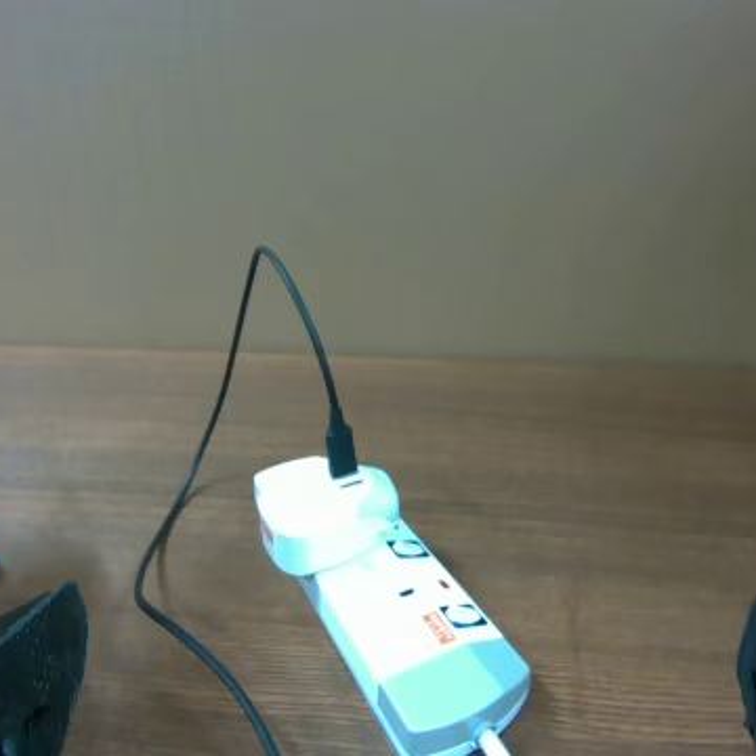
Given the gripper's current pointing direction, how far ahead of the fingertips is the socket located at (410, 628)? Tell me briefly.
0.160 m in the pointing direction.
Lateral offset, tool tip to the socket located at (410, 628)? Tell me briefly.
Estimate: 0.002 m to the left.
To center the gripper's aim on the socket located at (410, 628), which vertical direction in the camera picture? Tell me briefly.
Down, in its own frame.
